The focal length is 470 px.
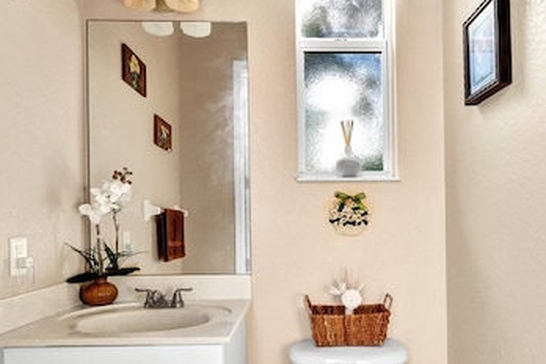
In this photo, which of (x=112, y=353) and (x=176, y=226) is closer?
(x=112, y=353)

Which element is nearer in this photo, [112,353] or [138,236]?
[112,353]

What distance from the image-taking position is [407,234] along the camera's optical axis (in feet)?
6.28

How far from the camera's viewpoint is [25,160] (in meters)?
1.62

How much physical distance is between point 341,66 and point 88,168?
115cm

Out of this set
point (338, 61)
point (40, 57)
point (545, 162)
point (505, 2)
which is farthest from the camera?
point (338, 61)

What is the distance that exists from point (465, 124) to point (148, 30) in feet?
4.44

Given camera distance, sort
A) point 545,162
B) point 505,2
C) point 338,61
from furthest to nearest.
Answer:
point 338,61 → point 505,2 → point 545,162

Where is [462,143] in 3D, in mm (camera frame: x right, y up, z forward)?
(712, 140, 1724)

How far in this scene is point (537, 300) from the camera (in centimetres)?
112

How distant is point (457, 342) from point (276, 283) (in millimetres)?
759

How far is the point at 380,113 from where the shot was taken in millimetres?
2022

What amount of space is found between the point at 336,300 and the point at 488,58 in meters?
1.08

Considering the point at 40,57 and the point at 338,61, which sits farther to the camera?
the point at 338,61

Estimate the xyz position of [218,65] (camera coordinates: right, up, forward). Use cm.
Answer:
(-22, 48, 205)

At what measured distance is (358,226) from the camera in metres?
1.91

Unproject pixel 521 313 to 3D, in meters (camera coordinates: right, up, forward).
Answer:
(0.68, -0.36, 1.20)

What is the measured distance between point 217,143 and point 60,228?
27.1 inches

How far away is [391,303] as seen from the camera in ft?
6.05

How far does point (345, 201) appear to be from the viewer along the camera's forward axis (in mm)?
1927

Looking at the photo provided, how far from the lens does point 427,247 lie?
1.91 meters

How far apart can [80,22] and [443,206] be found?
5.56 ft

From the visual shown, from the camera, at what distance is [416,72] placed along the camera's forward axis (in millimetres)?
1989
